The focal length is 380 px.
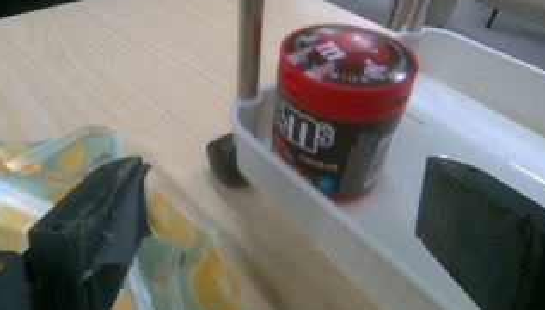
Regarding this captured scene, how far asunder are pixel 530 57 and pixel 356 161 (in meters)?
1.928

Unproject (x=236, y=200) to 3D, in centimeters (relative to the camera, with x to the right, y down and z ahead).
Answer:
(-2.5, 3.1, 25.3)

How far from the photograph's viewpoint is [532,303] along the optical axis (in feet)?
0.230

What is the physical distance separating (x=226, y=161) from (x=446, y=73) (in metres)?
0.190

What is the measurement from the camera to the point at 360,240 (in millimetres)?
152

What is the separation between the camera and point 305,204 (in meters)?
0.173

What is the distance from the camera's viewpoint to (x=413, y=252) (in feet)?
0.670

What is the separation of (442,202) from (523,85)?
0.225 metres

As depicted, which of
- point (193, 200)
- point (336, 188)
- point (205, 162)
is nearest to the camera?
point (336, 188)

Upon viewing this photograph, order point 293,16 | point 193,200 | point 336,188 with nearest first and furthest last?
point 336,188 < point 193,200 < point 293,16

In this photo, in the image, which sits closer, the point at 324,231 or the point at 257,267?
the point at 324,231

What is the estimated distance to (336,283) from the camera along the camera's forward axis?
0.217 meters

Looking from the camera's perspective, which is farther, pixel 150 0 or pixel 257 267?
pixel 150 0

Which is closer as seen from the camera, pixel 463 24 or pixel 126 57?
pixel 126 57

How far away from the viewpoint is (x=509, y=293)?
2.91 inches

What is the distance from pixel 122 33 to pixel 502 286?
0.424 m

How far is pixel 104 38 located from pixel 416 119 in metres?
0.327

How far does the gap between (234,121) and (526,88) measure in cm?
20.8

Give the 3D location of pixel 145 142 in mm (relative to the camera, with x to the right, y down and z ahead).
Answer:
(-100, -10, 286)

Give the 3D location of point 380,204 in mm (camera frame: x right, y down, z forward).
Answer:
(63, 29, 224)

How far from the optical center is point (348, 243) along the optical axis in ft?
0.525

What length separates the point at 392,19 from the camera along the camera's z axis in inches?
60.49

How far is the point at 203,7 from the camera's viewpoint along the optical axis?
46.7cm
